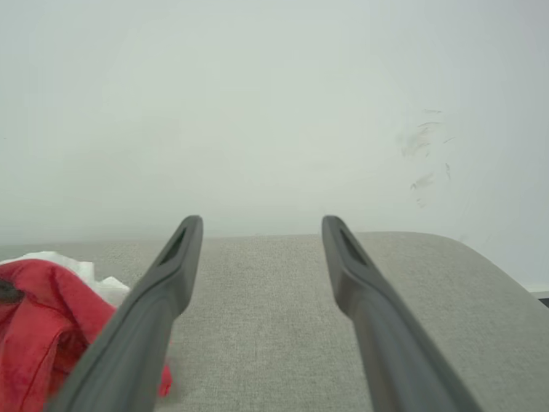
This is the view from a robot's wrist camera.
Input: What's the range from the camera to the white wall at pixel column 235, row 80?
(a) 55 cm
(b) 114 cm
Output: a
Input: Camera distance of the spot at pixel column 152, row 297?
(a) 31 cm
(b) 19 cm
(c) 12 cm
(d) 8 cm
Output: d
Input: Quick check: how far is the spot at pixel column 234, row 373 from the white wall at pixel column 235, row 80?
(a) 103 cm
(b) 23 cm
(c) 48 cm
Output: c
